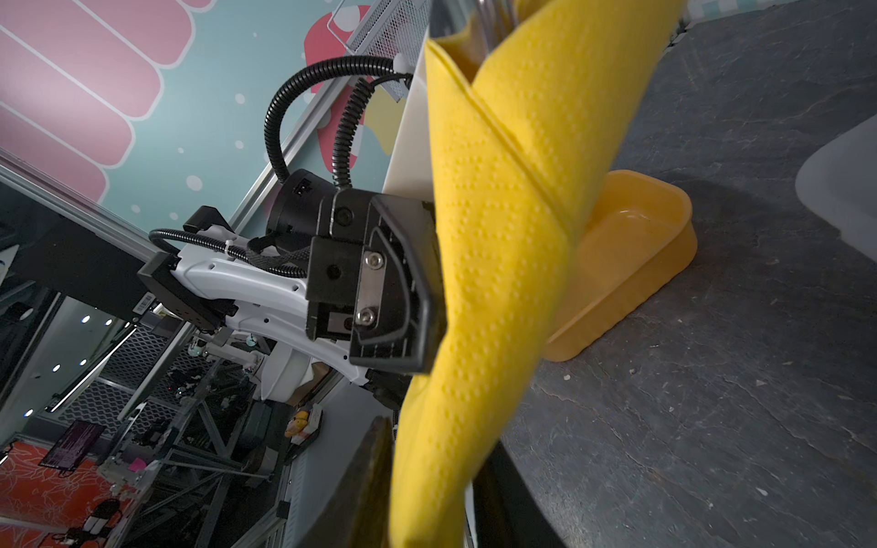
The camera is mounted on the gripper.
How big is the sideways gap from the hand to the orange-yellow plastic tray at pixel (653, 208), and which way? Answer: 0.285 m right
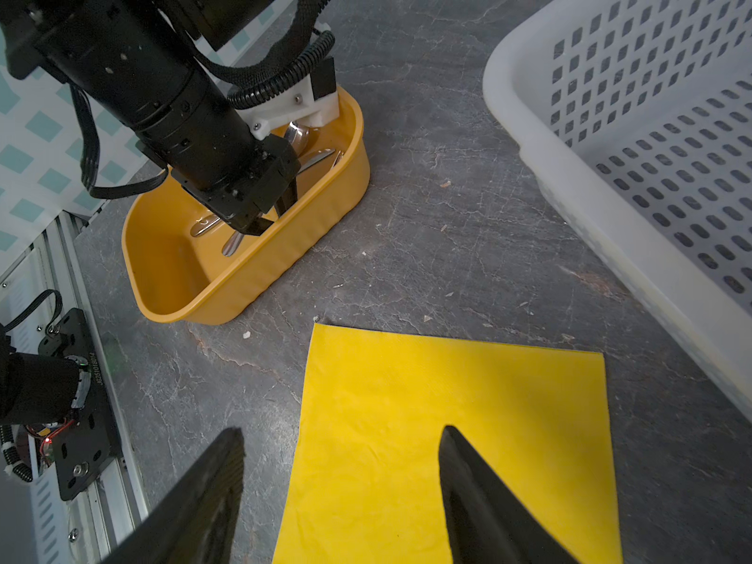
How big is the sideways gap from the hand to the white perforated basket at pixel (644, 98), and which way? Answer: 0.211 m right
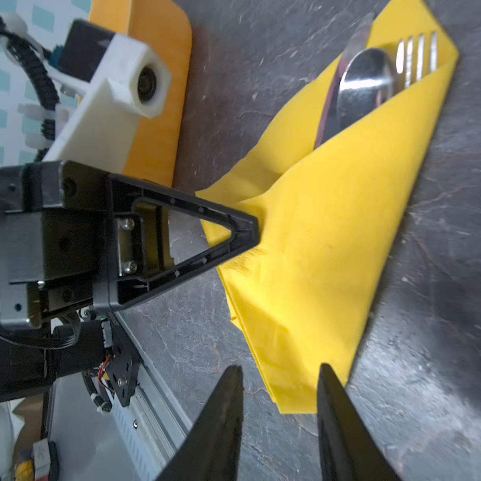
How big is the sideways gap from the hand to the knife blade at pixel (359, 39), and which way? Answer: 0.048 m right
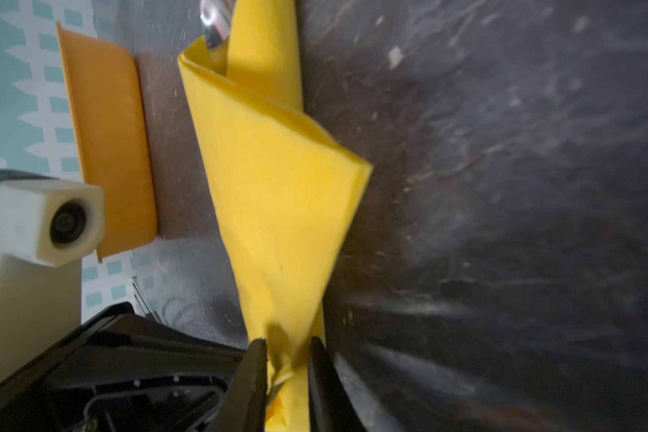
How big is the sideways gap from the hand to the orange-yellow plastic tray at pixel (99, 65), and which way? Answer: 0.189 m left
